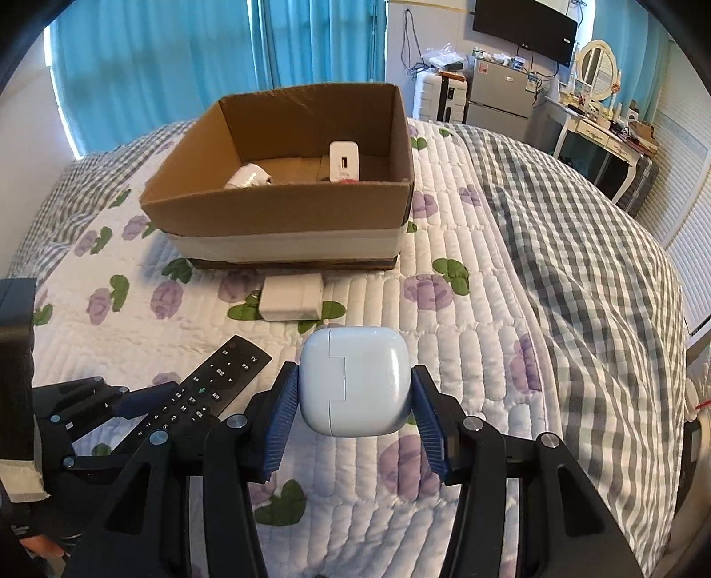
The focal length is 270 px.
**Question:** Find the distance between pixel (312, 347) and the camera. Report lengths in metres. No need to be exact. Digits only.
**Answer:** 0.11

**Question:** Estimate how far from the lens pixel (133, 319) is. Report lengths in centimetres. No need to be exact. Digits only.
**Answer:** 22

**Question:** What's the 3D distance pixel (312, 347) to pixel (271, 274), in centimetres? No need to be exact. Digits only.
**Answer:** 17

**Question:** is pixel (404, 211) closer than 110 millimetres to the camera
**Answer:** no

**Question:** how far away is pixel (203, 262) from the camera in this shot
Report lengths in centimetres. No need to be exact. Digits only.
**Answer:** 25

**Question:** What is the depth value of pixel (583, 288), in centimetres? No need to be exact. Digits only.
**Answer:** 19

